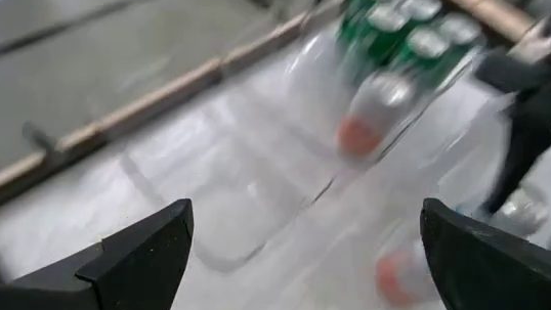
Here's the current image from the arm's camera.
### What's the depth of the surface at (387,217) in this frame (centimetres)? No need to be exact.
47 centimetres

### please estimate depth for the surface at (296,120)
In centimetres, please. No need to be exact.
52 centimetres

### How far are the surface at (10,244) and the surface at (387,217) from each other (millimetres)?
471 millimetres

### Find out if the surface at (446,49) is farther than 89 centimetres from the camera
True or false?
false

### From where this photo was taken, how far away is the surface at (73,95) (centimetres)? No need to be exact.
151 centimetres

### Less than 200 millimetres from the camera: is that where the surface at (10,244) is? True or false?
false

